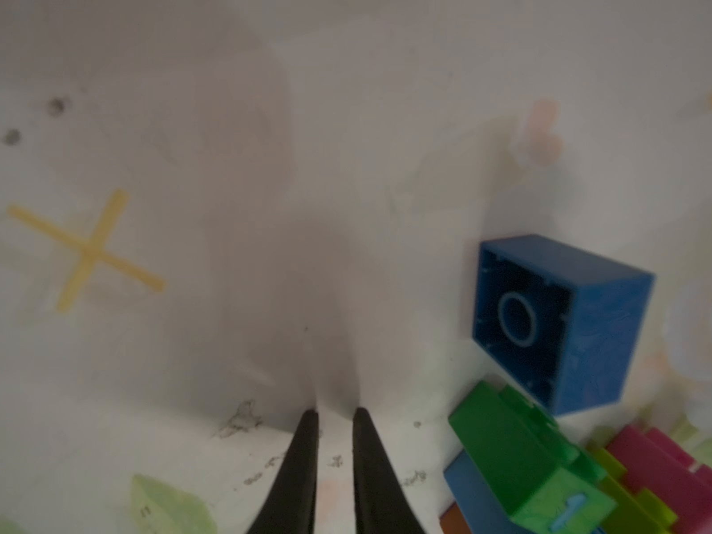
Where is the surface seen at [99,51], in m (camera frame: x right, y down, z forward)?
(-0.052, -0.041, 0.056)

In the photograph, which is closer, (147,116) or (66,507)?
(147,116)

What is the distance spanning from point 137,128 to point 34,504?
0.108m

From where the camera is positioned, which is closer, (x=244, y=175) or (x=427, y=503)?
(x=244, y=175)

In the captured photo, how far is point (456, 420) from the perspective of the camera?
0.110 metres

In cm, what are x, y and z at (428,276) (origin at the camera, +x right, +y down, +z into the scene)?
(2.2, 0.3, 9.2)

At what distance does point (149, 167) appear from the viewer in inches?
2.55

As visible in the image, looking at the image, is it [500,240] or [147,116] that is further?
[500,240]

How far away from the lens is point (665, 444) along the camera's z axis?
0.134 meters

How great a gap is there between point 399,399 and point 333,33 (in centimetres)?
10.1

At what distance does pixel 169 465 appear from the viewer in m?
0.092

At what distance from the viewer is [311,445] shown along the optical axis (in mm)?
79

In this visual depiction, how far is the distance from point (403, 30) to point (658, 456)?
17.2 cm

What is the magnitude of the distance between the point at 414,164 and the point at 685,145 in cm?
8.8

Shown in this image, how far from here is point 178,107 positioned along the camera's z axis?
62 mm

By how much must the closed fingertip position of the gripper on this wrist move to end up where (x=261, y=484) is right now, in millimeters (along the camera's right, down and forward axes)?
(-27, 22, 7)

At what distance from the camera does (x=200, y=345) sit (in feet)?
0.268

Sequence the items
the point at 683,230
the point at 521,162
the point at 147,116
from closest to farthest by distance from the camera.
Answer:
the point at 147,116 → the point at 521,162 → the point at 683,230

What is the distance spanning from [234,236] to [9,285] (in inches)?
2.04

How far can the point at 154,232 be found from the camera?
69 mm

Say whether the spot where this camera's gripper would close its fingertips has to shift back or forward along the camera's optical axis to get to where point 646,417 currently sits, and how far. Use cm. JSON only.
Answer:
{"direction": "forward", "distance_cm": 4.5}

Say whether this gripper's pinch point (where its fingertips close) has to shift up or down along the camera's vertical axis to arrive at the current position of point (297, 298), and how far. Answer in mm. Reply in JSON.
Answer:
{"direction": "up", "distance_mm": 39}

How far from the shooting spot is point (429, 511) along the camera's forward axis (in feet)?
0.420

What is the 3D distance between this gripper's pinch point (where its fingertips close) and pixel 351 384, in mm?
13

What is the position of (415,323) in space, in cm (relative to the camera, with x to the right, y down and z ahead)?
(1.9, 1.7, 9.7)

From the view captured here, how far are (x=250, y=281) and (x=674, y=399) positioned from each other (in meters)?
0.187

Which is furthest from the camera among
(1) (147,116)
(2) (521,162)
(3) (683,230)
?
(3) (683,230)
